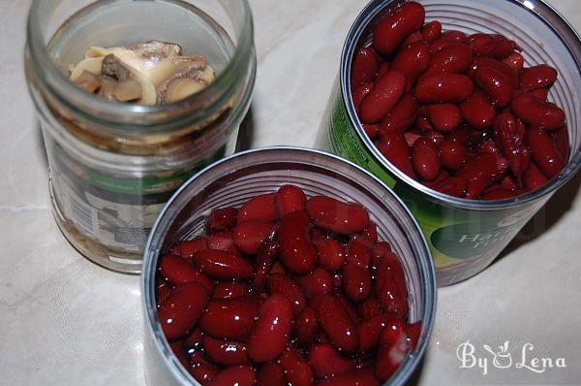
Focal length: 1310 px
how long is the red kidney bean seen at (271, 329) actually, not in the image
(in inches) Answer in a sentence. -> The longest visible dimension of the red kidney bean seen at (271, 329) is 0.8 in.
gripper aperture needed for the red kidney bean seen at (271, 329), in inches? Answer in a sentence. -> For the red kidney bean seen at (271, 329), the width is 0.4 in.
